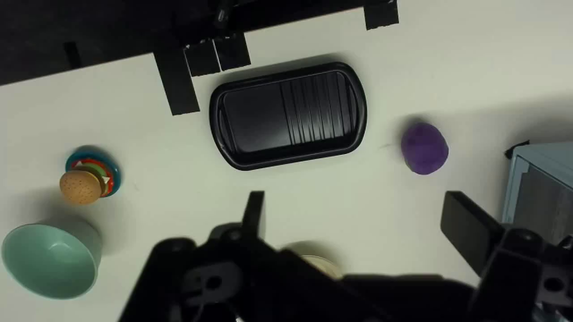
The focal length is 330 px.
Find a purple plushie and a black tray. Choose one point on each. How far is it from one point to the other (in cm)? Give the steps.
Purple plushie: pixel (424, 148), depth ~ 53.6 cm
Black tray: pixel (263, 118), depth ~ 57.1 cm
Difference in the image plane ~ 27.0 cm
Depth difference = 57.1 - 53.6 = 3.5 cm
Total distance = sqrt(difference in the image plane**2 + depth difference**2) = sqrt(27.0**2 + 3.5**2) = 27.2 cm
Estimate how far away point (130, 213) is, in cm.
65.4
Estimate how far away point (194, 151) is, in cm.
60.0
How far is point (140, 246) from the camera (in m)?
0.68
